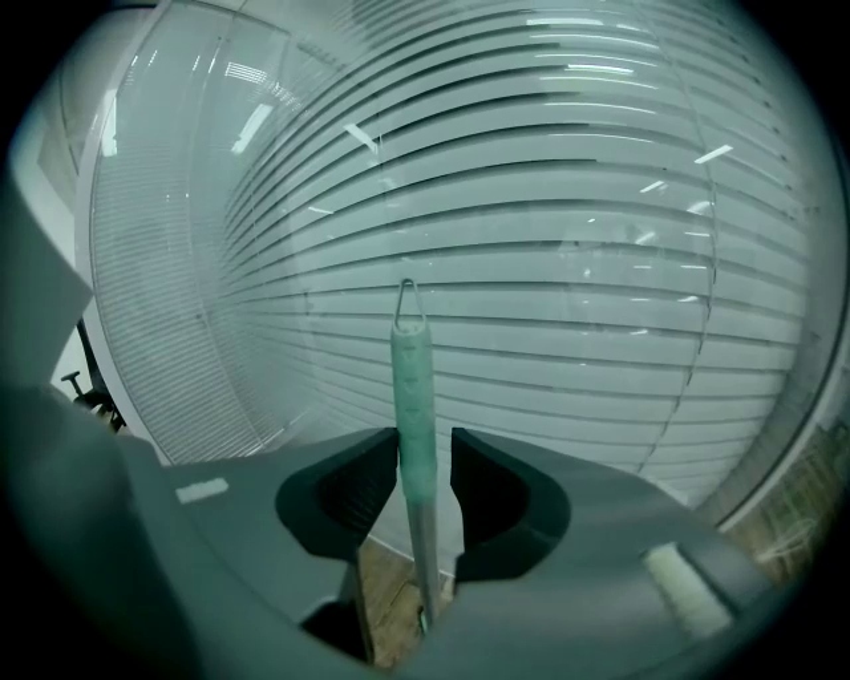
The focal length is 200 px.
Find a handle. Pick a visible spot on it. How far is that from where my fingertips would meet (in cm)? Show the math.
Where the fingertips would meet: at (413, 426), depth ≈ 10.7 cm
Handle: at (413, 384), depth ≈ 9.4 cm
Ahead = object depth - fingertip depth = 9.4 - 10.7 = -1.3 cm
Right of the fingertips ≈ 0.1 cm
Down from the fingertips ≈ -2.8 cm
Straight-line distance = √(ahead² + right² + down²) = √((-1.3)² + 0.1² + (-2.8)²) = 3.1 cm
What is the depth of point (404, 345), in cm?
9.3
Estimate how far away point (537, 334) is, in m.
0.109
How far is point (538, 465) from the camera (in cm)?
5.6
